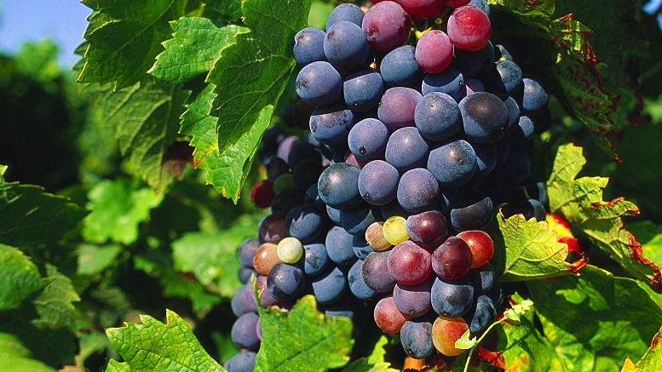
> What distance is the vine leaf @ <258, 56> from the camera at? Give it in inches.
10 inches
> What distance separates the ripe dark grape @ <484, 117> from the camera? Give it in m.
0.23 metres
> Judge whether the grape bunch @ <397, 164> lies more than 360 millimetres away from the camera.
no
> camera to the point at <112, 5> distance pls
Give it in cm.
28 centimetres
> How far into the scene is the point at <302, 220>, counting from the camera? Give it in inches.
11 inches
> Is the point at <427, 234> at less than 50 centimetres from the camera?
yes
